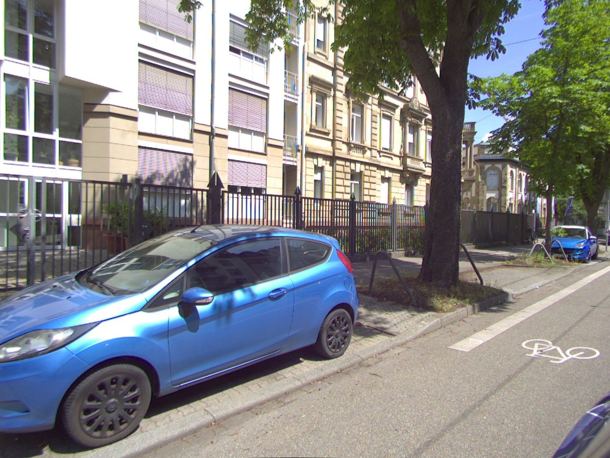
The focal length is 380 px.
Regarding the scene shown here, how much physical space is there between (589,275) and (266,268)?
1169 centimetres

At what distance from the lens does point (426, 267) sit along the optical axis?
7949 millimetres

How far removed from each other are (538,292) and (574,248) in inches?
347

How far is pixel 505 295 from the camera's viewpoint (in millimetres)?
7800

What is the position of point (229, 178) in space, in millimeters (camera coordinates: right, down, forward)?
(-3216, -2068, 15971)

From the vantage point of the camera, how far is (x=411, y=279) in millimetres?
8178

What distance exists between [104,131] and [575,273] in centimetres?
1579

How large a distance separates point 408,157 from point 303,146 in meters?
9.67

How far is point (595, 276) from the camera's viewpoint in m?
11.3

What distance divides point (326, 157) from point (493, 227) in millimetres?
10159

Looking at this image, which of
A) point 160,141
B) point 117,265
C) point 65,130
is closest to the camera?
point 117,265

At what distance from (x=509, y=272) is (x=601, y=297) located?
3.43 meters

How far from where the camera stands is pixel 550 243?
14416 mm

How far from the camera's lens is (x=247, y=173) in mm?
16648

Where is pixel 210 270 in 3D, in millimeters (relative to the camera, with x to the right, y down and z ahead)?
(-1189, 497, 4718)

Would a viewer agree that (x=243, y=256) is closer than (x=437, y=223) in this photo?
Yes

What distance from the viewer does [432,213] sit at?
7.78 metres

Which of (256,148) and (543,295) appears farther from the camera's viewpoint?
(256,148)

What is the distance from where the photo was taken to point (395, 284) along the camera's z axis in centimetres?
761

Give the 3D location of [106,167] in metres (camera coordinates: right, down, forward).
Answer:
(-6.66, -1.98, 12.50)

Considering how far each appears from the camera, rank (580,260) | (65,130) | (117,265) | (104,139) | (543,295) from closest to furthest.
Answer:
(117,265) < (543,295) < (104,139) < (65,130) < (580,260)

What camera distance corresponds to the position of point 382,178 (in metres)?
24.4

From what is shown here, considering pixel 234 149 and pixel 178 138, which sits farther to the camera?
pixel 234 149
